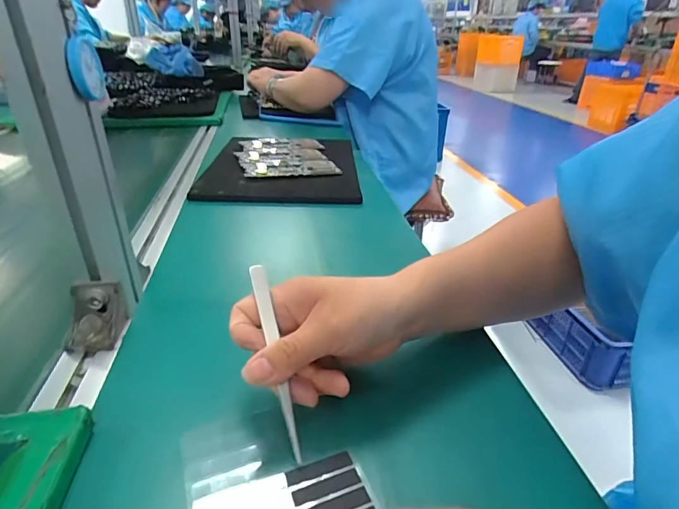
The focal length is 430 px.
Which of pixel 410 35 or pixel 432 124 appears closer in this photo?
pixel 410 35

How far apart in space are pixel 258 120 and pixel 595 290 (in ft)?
2.906

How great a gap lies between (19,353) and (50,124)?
29.99 inches

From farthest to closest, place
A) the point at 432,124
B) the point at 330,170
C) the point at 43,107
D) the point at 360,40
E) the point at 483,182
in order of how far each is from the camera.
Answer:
the point at 483,182 > the point at 432,124 > the point at 360,40 > the point at 330,170 > the point at 43,107

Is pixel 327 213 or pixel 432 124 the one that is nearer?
pixel 327 213

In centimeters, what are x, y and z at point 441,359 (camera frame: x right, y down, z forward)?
(8.1, 8.4, 34.1)

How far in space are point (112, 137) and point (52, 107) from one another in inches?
28.69

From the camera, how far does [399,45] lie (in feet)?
3.092

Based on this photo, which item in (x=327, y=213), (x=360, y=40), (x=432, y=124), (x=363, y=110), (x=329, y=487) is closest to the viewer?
(x=329, y=487)

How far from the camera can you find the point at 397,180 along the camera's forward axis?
112.9 cm

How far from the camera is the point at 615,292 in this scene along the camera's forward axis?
0.991ft

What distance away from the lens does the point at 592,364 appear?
120.7cm

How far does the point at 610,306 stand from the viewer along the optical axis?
317 mm

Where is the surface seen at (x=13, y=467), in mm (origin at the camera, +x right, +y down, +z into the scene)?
(-174, 114, 227)

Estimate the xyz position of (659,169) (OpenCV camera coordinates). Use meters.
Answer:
(0.184, -0.049, 0.246)

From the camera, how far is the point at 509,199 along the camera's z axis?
257.8 centimetres

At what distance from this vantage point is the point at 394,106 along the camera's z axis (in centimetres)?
105.4

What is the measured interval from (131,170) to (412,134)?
692 mm

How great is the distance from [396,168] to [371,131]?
0.393 ft

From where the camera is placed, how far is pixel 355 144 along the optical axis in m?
1.064

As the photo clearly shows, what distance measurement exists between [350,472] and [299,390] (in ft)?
0.184

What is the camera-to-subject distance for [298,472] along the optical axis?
9.79 inches
